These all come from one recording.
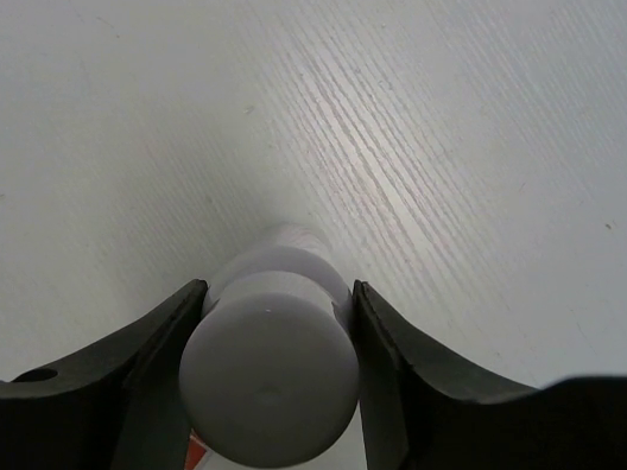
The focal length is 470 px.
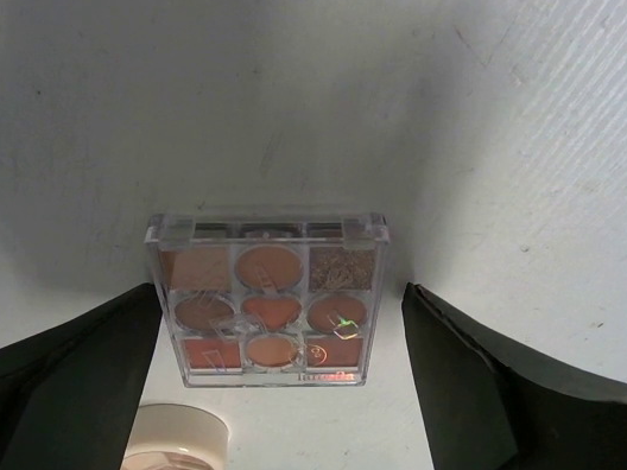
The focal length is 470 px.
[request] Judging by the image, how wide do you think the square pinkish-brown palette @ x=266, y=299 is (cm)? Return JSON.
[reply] {"value_cm": 6.7}
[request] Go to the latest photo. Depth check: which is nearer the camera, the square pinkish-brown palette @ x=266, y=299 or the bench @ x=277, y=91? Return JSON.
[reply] {"value": "bench"}
